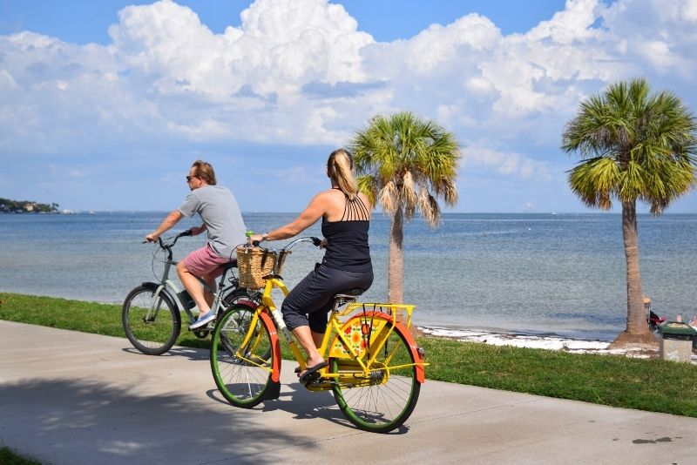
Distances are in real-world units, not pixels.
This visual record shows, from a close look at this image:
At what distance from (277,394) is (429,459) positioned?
5.61ft

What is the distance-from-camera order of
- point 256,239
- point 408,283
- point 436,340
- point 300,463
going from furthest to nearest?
point 408,283, point 436,340, point 256,239, point 300,463

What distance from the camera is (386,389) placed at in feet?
23.9

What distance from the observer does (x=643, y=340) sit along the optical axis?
635 inches

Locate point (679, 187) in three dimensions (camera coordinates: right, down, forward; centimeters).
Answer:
(620, -84, 1591)

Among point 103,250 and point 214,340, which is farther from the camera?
point 103,250

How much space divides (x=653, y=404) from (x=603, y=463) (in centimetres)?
177

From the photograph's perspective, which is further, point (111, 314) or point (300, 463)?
point (111, 314)

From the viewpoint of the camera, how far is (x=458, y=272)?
1708 inches

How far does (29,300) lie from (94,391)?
9244mm

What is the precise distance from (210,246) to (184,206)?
0.53 metres

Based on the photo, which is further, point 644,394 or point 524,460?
point 644,394

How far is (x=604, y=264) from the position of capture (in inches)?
2052

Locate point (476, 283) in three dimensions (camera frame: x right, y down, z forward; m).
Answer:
(5.46, 2.18, 36.28)

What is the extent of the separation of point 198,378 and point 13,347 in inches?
126

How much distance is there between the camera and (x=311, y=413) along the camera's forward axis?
22.0 feet

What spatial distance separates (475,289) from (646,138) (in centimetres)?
1726

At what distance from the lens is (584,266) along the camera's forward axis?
4997 centimetres

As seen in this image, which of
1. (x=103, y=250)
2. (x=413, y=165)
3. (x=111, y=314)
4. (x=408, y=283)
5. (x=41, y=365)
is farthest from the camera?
(x=103, y=250)

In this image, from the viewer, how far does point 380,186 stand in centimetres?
1727

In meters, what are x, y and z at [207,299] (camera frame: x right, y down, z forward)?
(-1.46, 0.69, 8.77)

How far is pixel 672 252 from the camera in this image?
67.2 meters

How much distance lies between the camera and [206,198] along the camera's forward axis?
341 inches
